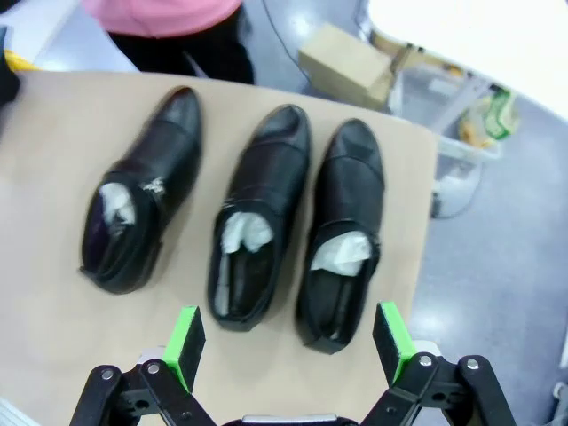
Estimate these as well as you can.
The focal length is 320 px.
Q1. Pick the nearer of the point at [320, 397] and the point at [543, 376]. Return JSON.
A1. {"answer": "point at [320, 397]"}

Q2. What distance is the point at [459, 193] from the camera at, in cm? Return JSON.
A2. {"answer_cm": 135.5}

Q3. Which is the more distant of the point at [28, 329] and the point at [504, 305]? Return JSON.
A3. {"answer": "point at [504, 305]"}

Q4. Kindly provide the distance between the point at [178, 298] and the point at [28, 329]. (Unit: cm) Return JSON.
A4. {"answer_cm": 27.2}

Q5. How far is it from the point at [459, 193] over to the point at [24, 362], in cm? Return JSON.
A5. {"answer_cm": 161.9}

Q6. Please estimate how far the point at [543, 376] lies from the point at [320, 397]. (Unit: cm) Return JSON.
A6. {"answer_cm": 169.7}

Q7. i need the depth for the point at [24, 362]
(Unit: cm) Return JSON.
A7. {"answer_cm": 34.5}

